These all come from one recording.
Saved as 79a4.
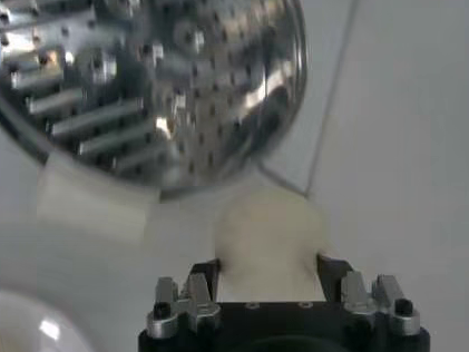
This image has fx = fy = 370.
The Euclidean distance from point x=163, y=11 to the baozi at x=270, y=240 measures 0.269 meters.
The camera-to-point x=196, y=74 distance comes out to 0.391 meters.
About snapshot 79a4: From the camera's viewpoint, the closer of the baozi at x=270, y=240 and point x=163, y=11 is the baozi at x=270, y=240.
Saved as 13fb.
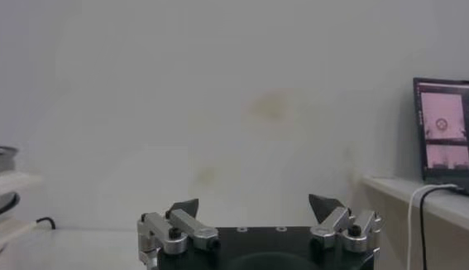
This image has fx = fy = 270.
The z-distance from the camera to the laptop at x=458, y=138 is 0.645 meters.
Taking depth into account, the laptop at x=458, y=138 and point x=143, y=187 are 0.778 meters apart.
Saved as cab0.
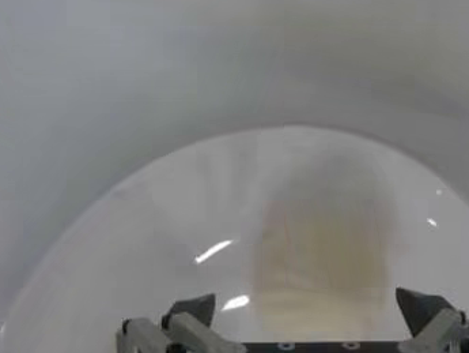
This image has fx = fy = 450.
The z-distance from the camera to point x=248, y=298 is 0.253 meters.
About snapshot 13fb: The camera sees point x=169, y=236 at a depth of 0.150 meters.
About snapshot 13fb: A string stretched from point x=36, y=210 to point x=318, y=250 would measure 0.746 meters.
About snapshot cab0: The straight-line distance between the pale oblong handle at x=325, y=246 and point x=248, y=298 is 0.054 meters.
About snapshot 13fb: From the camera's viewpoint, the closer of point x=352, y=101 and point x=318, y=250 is point x=318, y=250.
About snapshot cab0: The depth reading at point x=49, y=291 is 0.226 meters.
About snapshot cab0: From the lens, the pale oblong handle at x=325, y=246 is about 0.259 meters away.
